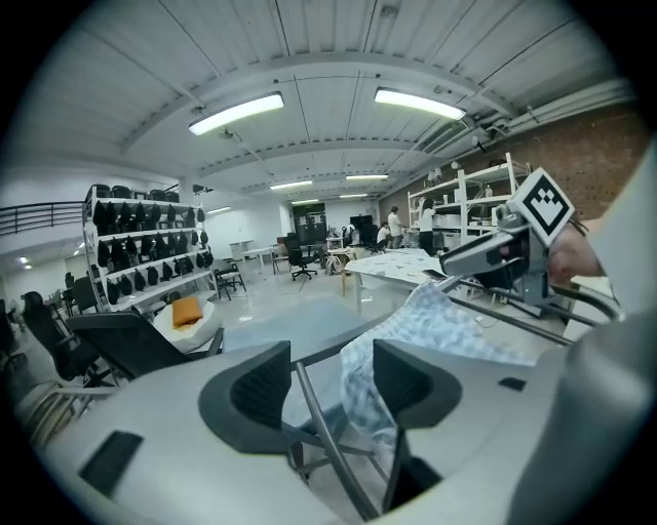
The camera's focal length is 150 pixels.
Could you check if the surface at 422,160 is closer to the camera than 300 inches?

yes

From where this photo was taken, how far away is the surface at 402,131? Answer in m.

2.290 meters

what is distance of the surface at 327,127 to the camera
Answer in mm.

2208 millimeters

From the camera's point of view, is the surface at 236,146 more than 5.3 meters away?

no

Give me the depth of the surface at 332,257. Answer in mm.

3770 millimeters

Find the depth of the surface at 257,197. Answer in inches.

174.6 inches

